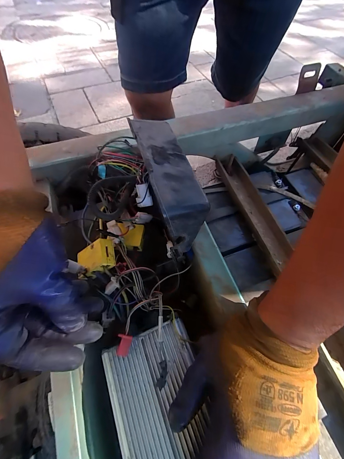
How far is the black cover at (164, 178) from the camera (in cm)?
24.8
